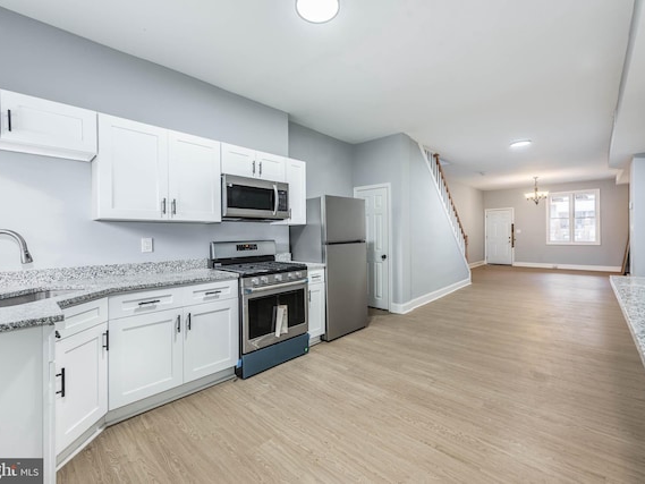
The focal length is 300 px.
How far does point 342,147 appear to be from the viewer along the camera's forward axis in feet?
17.0

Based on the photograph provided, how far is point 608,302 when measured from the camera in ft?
17.0

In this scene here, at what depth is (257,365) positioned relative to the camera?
279cm

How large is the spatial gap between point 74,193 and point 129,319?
44.1 inches

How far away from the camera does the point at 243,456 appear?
1795 mm

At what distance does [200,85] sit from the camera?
3.13 m

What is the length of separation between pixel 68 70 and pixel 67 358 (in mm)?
2179

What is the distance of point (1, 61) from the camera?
7.02 feet

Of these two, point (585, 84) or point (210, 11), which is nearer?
point (210, 11)

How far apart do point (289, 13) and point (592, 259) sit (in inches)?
439

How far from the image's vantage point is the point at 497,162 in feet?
22.1

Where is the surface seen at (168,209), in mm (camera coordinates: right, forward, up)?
(-1319, 2605, 282)

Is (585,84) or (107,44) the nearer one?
(107,44)

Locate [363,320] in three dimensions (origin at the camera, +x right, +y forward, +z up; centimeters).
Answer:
(56, 411, -107)

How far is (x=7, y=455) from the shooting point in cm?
120

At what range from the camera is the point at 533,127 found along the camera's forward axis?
4.52 metres

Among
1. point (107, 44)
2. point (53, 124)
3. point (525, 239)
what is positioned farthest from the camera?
point (525, 239)

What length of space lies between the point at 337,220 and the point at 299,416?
2.25 m

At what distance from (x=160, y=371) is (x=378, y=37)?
10.2ft

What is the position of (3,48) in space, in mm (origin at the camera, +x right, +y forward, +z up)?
(-2231, 2152, 1359)

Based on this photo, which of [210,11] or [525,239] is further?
[525,239]

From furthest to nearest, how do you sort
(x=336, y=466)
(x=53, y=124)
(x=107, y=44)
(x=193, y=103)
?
(x=193, y=103)
(x=107, y=44)
(x=53, y=124)
(x=336, y=466)

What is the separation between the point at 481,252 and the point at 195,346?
36.2 feet
